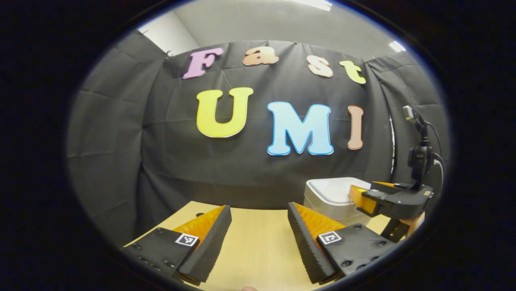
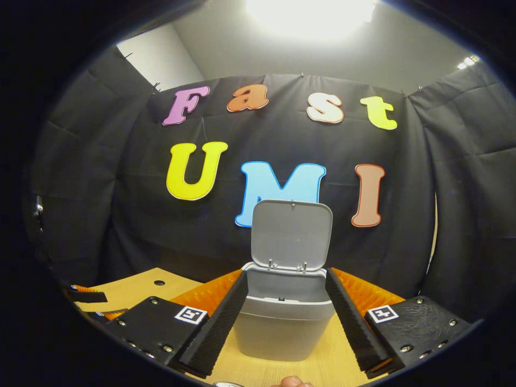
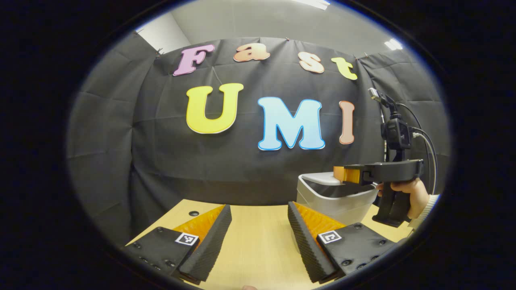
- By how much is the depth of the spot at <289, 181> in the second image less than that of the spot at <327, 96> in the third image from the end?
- 11 centimetres.
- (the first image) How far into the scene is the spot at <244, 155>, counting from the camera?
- Roughly 72 centimetres.
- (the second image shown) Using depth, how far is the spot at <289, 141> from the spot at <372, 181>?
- Roughly 39 centimetres.
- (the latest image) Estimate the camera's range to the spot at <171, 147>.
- Roughly 69 centimetres.
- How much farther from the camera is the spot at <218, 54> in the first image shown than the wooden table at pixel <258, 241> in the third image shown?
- 38 centimetres.
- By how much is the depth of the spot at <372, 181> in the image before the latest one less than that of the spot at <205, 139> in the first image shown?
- 16 centimetres.
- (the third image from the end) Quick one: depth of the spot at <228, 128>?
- Roughly 73 centimetres.
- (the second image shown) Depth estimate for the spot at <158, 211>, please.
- Roughly 73 centimetres.
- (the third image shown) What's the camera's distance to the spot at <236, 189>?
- Roughly 71 centimetres.
